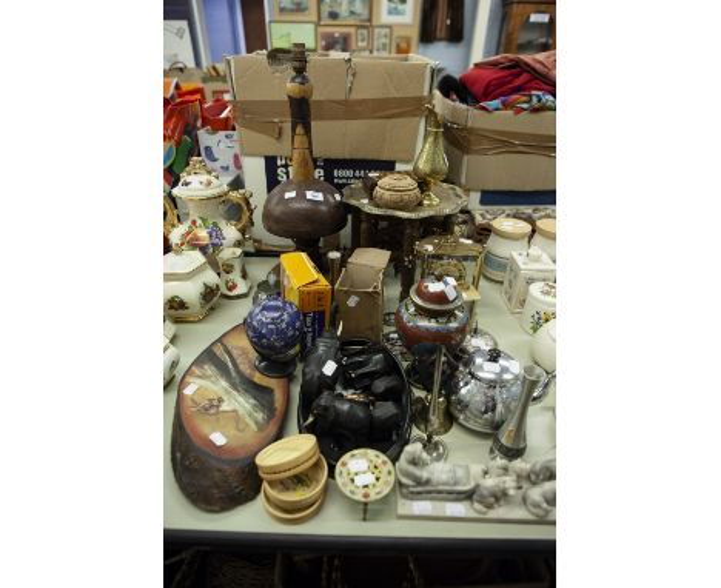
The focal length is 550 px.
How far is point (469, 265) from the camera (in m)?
1.182
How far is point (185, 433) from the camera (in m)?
0.890
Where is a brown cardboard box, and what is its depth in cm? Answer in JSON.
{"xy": [331, 111], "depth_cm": 124.8}
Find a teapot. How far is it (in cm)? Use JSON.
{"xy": [489, 390], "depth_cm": 91.3}
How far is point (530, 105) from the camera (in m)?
1.307
